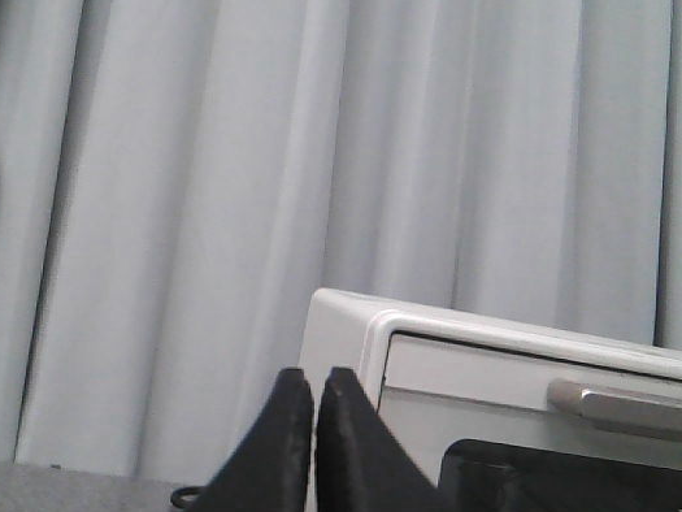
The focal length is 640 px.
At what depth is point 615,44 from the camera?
73.1cm

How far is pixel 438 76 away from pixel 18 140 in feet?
1.366

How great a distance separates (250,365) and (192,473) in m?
0.128

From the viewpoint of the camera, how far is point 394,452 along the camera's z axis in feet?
0.277

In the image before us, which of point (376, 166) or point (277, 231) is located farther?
point (376, 166)

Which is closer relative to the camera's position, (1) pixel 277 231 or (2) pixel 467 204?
(1) pixel 277 231

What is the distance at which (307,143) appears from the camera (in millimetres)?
611

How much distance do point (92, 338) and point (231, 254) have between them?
15.2cm

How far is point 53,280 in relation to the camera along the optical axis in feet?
1.980

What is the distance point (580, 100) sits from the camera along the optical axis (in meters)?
0.722

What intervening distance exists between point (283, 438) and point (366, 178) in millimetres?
591

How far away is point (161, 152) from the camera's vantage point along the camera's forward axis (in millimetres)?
619

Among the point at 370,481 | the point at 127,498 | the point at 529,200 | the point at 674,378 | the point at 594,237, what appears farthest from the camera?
the point at 594,237

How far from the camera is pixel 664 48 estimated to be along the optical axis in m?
0.733

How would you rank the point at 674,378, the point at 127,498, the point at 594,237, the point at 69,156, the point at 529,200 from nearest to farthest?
the point at 674,378 → the point at 127,498 → the point at 69,156 → the point at 529,200 → the point at 594,237

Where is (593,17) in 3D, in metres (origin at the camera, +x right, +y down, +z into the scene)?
(0.284, -0.270, 0.731)

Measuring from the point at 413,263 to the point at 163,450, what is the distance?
1.007ft

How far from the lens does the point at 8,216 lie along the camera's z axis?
0.585 metres

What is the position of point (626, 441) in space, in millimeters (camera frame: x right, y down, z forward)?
(133, 86, 311)

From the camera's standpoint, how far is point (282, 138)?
0.639 meters

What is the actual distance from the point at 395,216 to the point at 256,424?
0.562m

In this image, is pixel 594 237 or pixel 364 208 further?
pixel 594 237

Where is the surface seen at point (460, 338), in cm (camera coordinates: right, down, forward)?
(5.2, 3.6, 28.4)
